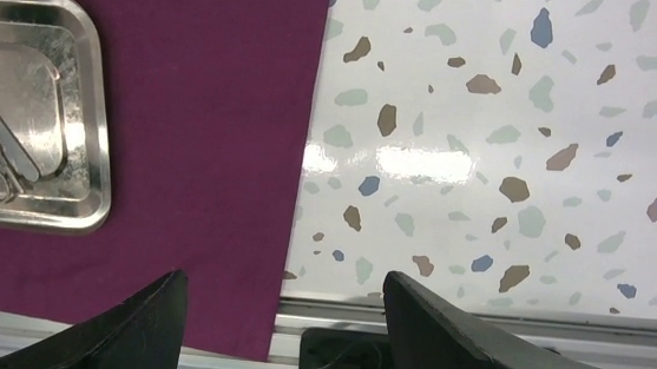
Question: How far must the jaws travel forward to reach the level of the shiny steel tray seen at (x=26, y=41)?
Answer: 20.2cm

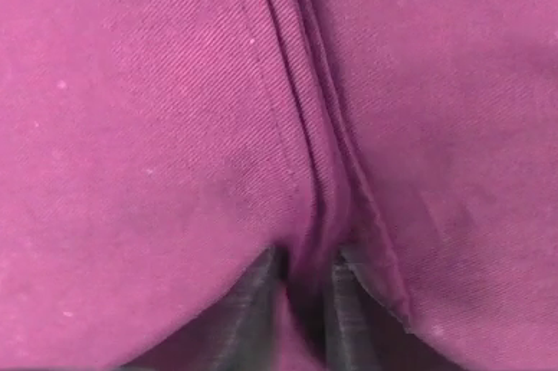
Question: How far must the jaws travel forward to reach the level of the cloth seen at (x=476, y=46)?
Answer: 1.5cm

